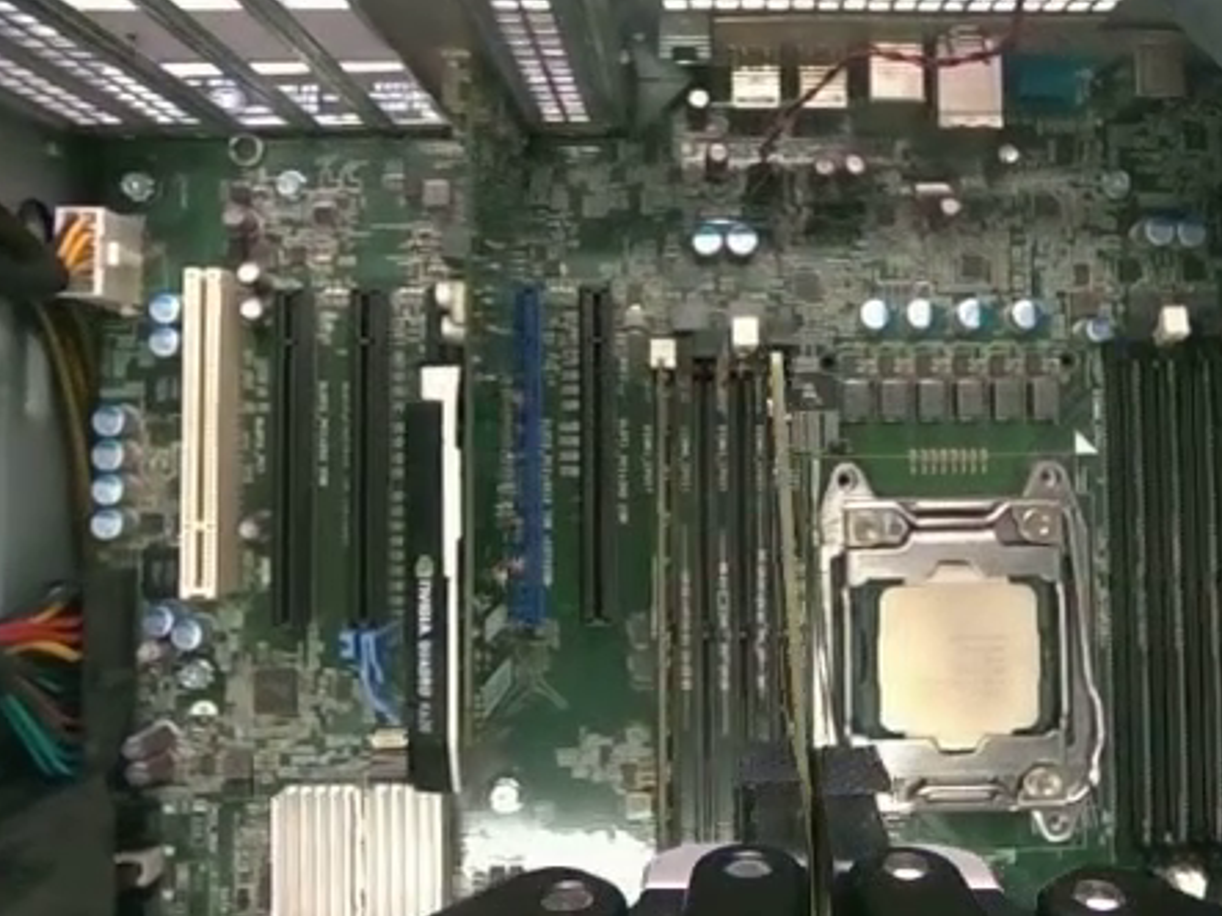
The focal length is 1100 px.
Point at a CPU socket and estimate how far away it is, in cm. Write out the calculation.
Pixel: (955, 663)
Opposite edges: (957, 501), (961, 808)
Span in the image = sqrt((961 - 957)^2 + (808 - 501)^2) = 307 px
True span: about 8.2 cm
Distance = focal length * true span / span in the image = 1100 * 8.2 / 307 = 29.4 cm
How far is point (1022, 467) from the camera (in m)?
0.301
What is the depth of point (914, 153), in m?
0.304
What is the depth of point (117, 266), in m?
0.278
